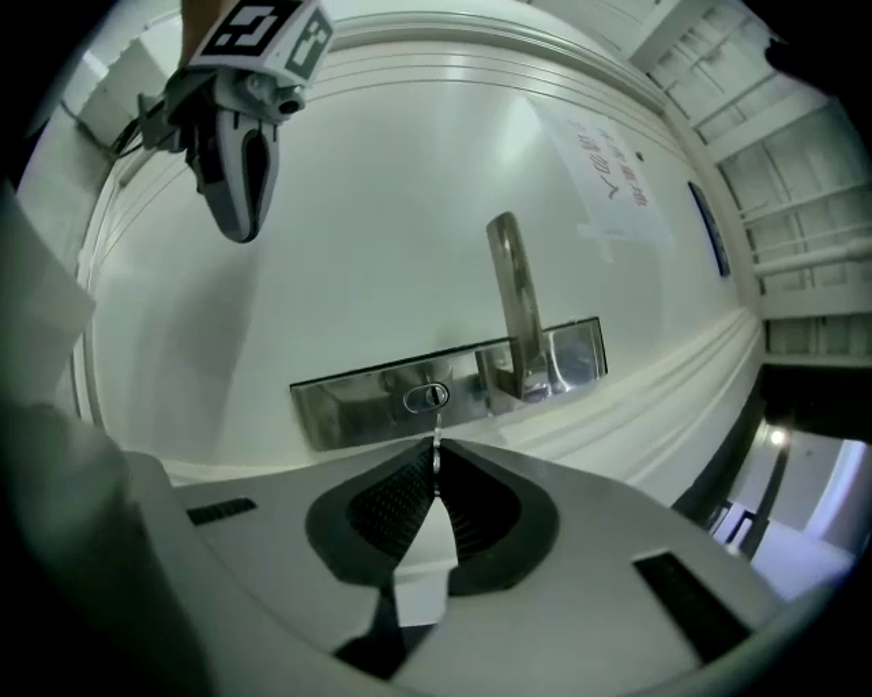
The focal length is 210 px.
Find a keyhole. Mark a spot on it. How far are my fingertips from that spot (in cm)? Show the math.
Where the fingertips would meet: at (423, 441), depth ≈ 10.7 cm
Keyhole: at (432, 396), depth ≈ 18.3 cm
Ahead = object depth - fingertip depth = 18.3 - 10.7 = 7.6 cm
Right of the fingertips ≈ 0.3 cm
Down from the fingertips ≈ -0.5 cm
Total distance = √(ahead² + right² + down²) = √(7.6² + 0.3² + (-0.5)²) = 7.6 cm
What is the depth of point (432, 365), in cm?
18.6
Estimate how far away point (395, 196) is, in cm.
19.2
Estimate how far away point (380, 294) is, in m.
0.191
